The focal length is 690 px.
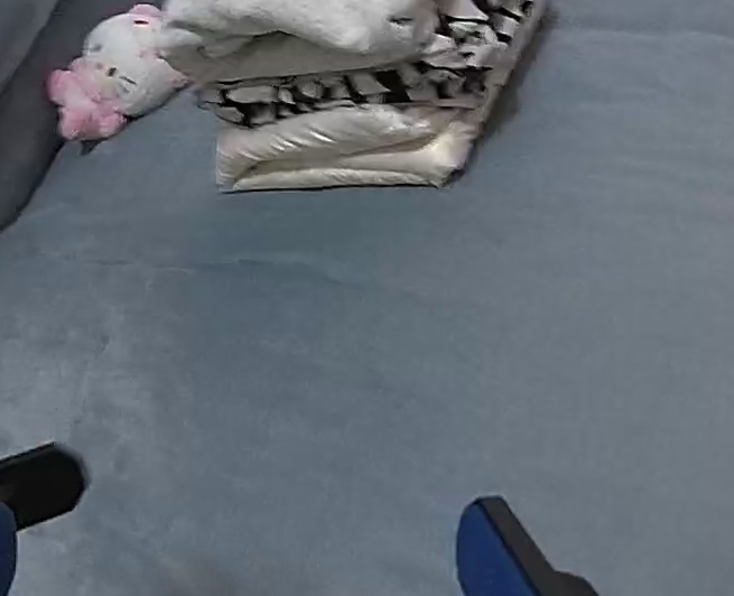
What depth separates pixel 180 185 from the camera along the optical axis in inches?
31.11

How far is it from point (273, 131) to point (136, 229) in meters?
0.232

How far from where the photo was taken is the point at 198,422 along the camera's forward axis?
1.854ft

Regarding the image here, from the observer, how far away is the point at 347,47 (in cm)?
53.8

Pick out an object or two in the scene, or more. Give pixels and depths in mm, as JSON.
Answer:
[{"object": "plush cat", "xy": [111, 66], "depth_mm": 891}]

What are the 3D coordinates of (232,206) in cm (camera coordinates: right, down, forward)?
(-14.3, -9.9, 72.4)

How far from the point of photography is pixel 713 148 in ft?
1.682

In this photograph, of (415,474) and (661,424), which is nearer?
(661,424)

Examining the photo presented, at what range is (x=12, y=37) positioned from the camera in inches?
33.15

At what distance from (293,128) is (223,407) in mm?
269

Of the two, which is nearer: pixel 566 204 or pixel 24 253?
pixel 566 204

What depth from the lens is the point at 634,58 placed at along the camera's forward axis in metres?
0.611

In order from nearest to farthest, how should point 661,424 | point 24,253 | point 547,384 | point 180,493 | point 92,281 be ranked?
point 661,424 → point 547,384 → point 180,493 → point 92,281 → point 24,253

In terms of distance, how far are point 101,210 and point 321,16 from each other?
444 mm

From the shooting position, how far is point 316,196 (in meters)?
0.680

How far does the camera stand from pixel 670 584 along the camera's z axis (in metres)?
0.344

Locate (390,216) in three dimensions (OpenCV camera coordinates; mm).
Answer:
(22, -73, 623)

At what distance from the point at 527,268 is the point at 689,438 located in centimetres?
18.9
